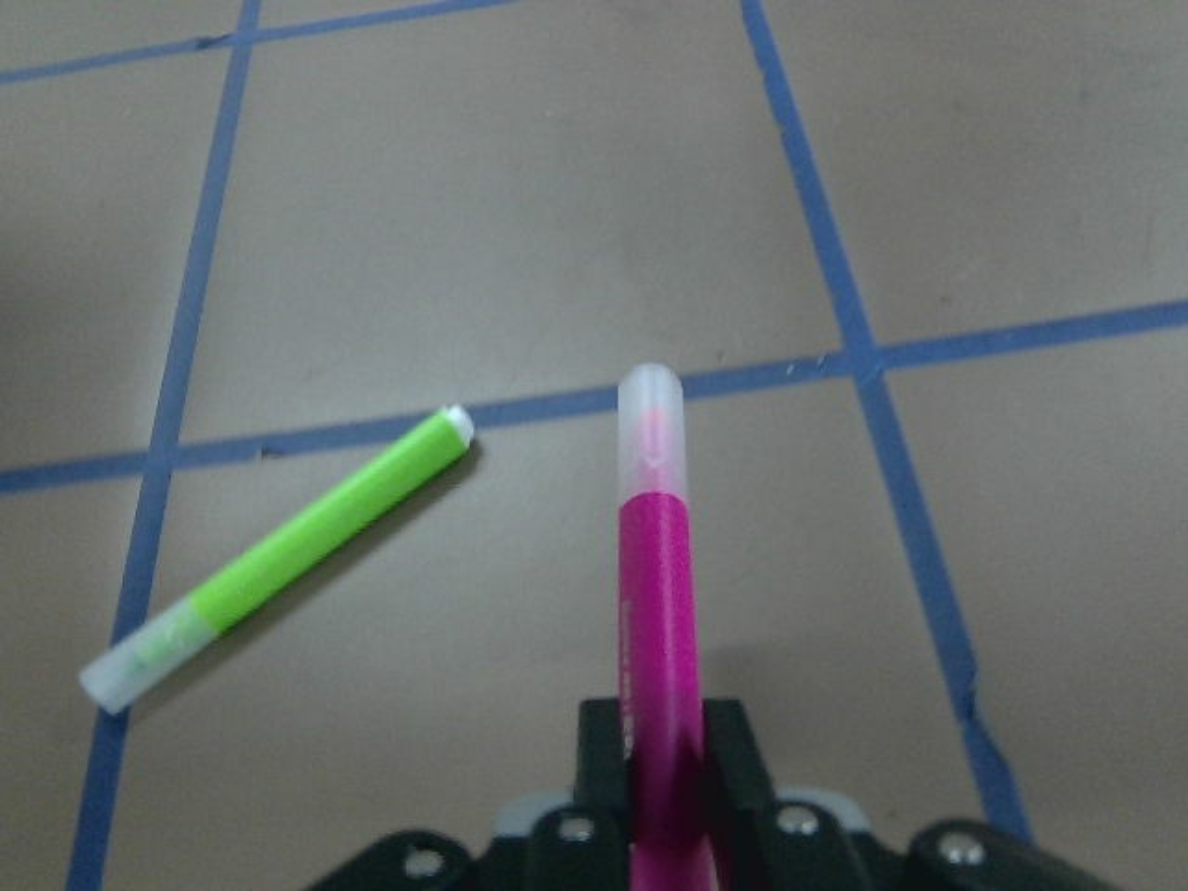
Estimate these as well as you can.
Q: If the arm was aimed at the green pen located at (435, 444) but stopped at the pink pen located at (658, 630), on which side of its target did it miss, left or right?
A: Right.
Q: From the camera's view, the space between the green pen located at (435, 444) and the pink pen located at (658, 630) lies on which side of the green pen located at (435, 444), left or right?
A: Right.
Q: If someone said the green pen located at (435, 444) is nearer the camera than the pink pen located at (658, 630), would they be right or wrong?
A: Wrong.
